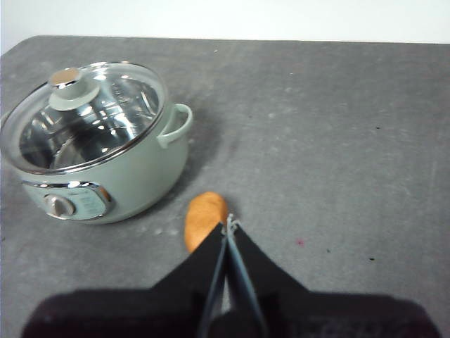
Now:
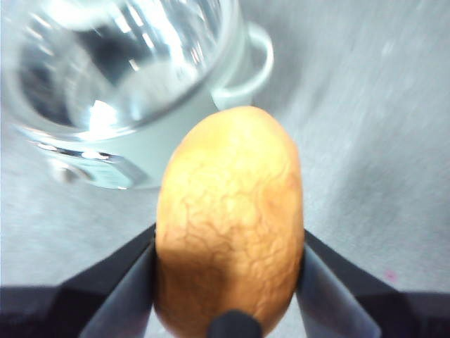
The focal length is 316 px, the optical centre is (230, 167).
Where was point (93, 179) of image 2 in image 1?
[77, 210]
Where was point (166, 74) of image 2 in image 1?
hidden
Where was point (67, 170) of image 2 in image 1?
[58, 203]
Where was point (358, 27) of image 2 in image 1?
[252, 106]
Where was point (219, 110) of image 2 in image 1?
[162, 148]
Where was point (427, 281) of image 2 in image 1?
[322, 240]
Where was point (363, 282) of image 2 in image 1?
on the gripper
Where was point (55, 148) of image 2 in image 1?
[48, 185]
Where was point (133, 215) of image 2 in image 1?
[105, 247]
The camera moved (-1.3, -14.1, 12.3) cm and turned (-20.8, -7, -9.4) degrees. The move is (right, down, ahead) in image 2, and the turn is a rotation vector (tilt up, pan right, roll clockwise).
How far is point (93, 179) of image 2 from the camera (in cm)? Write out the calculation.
Match in image 1: (77, 210)
Lens distortion: small
Without the rotation = (77, 210) rotated by (20.8, 7, 9.4) degrees = (123, 73)
Disparity in y = 73 - 179 = -106 px
Pixels from centre = 73 - 167 = -94 px
Depth = (focal length × move down - pixels from centre × move ahead) / disparity = (316 × (-14.1) - (-94) × 12.3) / (-106) = (-4455.6 - (-1156.2)) / (-106) = -3299.4 / (-106) = 31.1 cm
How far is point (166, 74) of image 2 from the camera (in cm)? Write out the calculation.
Match in image 1: hidden, so can't triangulate
Depth ≈ 40.4 cm
